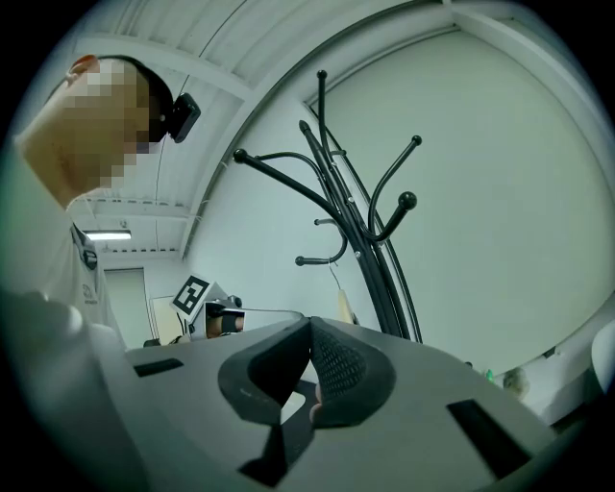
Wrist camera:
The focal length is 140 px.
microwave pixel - Microwave not visible.
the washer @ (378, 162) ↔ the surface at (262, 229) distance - Washer not visible.
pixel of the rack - (360, 241)
